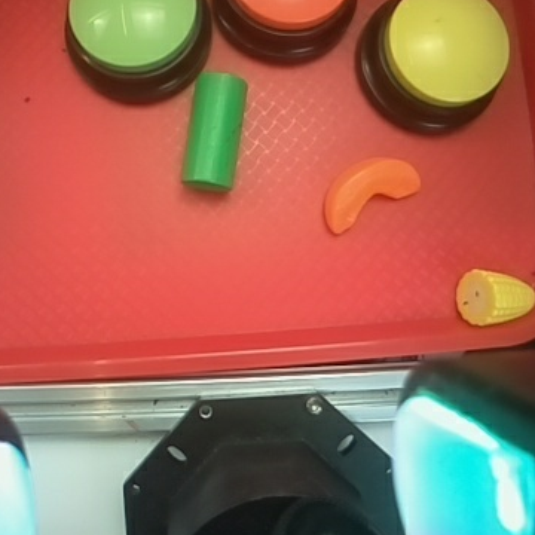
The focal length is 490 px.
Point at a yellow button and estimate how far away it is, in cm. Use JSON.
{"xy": [446, 46], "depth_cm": 26.6}
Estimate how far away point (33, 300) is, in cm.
28.9
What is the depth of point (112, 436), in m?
0.28
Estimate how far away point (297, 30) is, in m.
0.28
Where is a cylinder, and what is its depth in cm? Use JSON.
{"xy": [211, 130], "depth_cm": 27.3}
